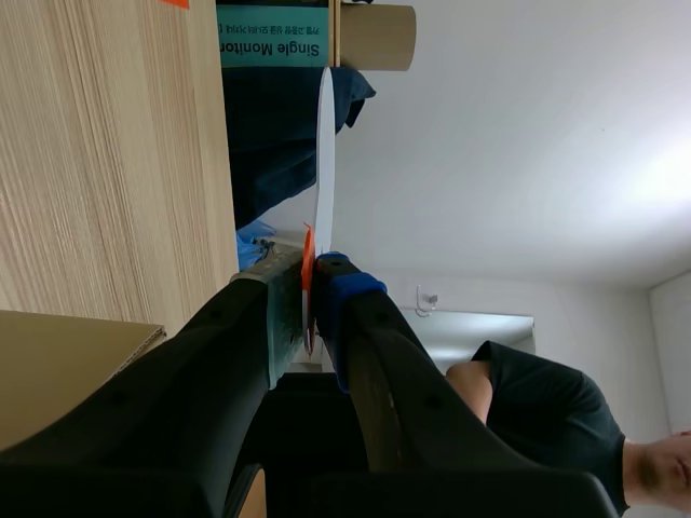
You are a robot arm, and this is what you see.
less depth (the person at (552,398) vs the surface at (98,254)) ... surface at (98,254)
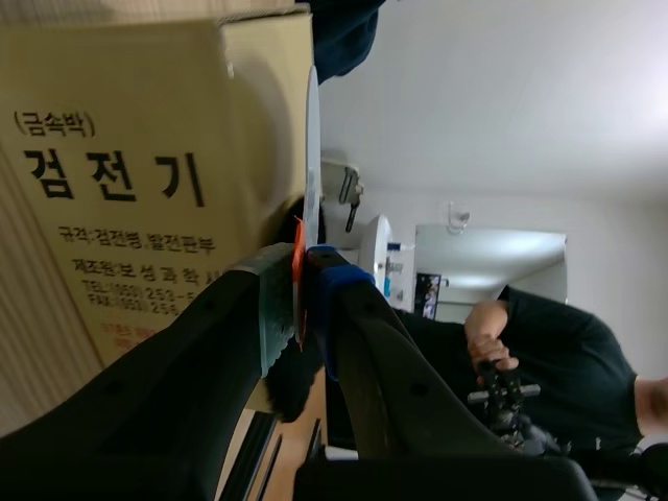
less depth (the surface at (506,251) vs the surface at (221,373)) ... surface at (221,373)
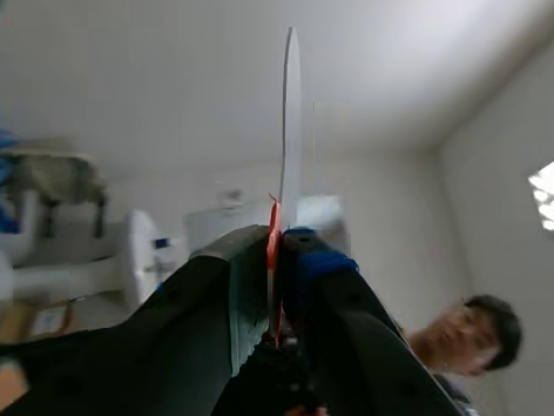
less depth (the surface at (453,92) vs the surface at (250,190)) ... surface at (453,92)
